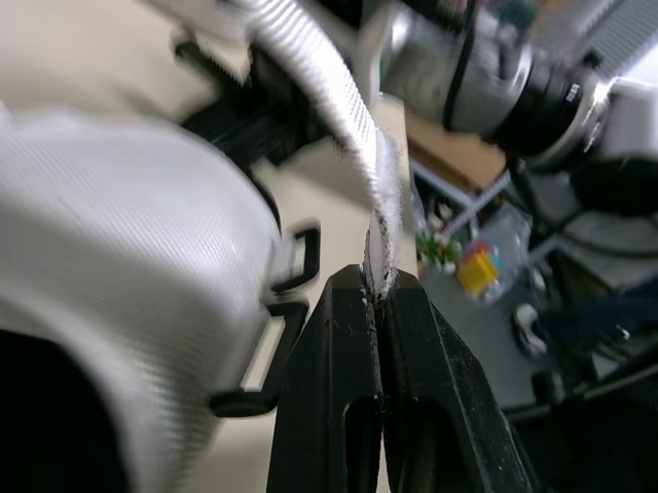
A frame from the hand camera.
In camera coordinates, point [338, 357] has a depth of 6 cm.
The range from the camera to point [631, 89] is 25 cm.
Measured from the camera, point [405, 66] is 24 cm away.
